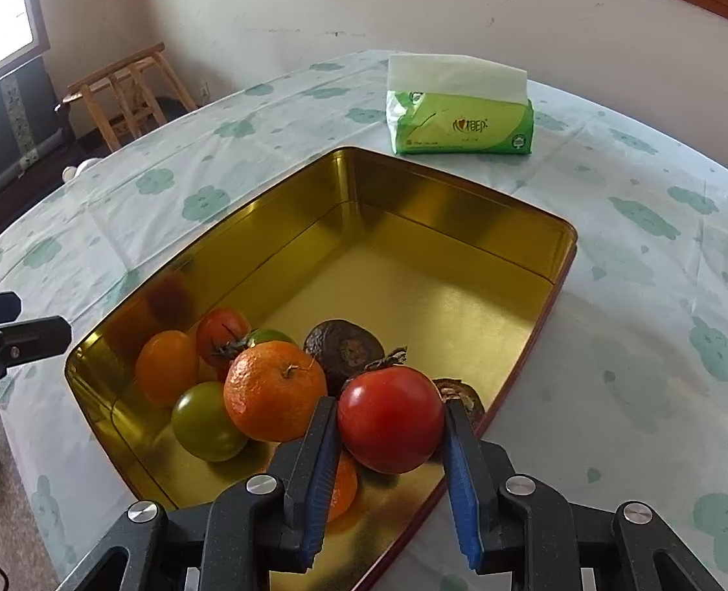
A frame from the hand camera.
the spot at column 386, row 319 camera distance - 0.228 m
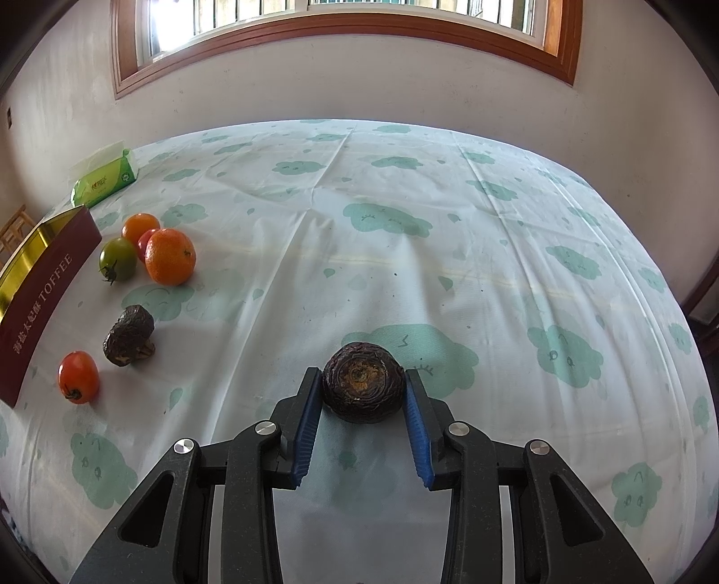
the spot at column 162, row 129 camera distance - 0.639 m
